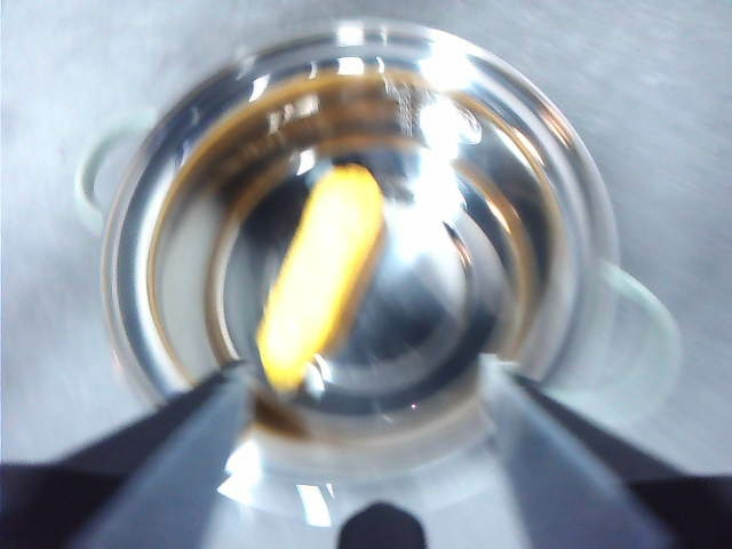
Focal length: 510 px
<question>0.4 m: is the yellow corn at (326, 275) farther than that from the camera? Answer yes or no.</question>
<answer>no</answer>
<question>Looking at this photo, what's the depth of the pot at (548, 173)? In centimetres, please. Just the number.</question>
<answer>26.1</answer>
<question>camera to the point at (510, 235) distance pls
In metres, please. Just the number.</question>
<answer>0.305</answer>
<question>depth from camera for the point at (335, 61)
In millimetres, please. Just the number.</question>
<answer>269</answer>
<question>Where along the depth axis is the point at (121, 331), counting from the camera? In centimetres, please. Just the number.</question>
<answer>25.2</answer>
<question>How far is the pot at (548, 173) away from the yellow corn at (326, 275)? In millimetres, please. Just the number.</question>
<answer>124</answer>
